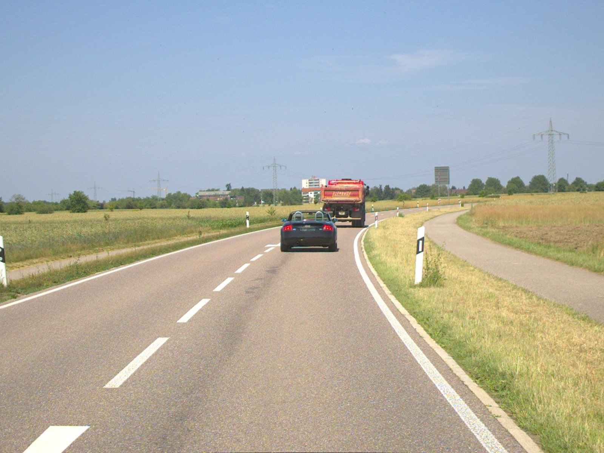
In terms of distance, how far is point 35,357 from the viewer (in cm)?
1267

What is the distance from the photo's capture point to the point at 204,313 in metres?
17.7

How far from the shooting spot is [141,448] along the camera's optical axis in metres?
8.09

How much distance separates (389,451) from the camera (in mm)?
7961

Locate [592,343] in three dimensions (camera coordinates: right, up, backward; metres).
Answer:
(3.21, -1.28, -14.31)

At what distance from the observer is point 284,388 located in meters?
10.6

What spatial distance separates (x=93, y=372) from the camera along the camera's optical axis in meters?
11.6

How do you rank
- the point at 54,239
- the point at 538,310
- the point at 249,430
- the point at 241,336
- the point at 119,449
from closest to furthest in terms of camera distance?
the point at 119,449
the point at 249,430
the point at 241,336
the point at 538,310
the point at 54,239

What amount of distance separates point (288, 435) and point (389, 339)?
6.22 metres

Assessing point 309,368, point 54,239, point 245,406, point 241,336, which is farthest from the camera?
point 54,239

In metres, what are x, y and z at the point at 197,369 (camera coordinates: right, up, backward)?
(-0.96, -1.30, -11.83)

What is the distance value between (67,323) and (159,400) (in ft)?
22.0

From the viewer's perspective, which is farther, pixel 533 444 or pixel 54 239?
pixel 54 239

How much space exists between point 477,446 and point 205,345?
6001mm

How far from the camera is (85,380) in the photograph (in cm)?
1116

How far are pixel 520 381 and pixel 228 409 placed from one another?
2.58m

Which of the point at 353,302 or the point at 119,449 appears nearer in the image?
the point at 119,449

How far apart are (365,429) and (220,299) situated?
11.6 metres

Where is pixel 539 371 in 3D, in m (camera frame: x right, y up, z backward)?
(2.05, -1.24, -11.14)

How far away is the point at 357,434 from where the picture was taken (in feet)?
28.0

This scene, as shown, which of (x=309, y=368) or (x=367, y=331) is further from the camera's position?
(x=367, y=331)

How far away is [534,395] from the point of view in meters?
9.85

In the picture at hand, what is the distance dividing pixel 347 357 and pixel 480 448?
4.76 metres
